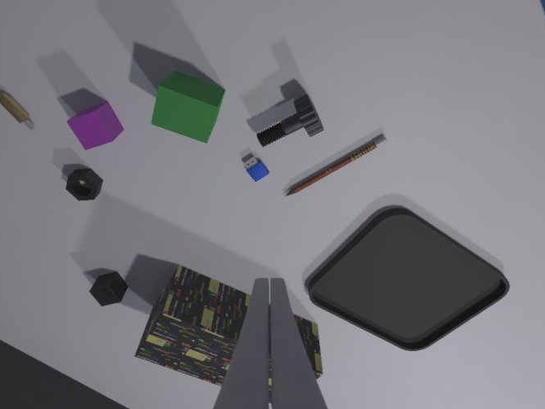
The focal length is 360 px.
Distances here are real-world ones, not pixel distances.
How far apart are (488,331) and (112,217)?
0.569m

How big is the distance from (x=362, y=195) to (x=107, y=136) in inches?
11.13

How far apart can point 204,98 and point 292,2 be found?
11.4cm

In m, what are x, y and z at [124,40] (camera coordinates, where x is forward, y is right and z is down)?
(0.333, -0.138, -0.153)

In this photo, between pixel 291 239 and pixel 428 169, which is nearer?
pixel 428 169

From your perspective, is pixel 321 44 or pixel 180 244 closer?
pixel 321 44

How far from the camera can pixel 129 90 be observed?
0.358m

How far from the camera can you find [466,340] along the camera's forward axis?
0.561m

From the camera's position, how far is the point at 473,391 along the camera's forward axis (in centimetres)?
63.7

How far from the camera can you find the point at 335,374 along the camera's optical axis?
0.616 meters

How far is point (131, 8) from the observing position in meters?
0.319

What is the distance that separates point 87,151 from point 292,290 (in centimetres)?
31.6

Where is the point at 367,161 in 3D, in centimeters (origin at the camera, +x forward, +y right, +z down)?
(39.7, 10.5, -4.7)

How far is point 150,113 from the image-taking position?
14.59 inches

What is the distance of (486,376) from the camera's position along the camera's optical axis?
0.611m

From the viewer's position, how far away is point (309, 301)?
519 millimetres

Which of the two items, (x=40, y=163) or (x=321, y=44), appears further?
(x=40, y=163)
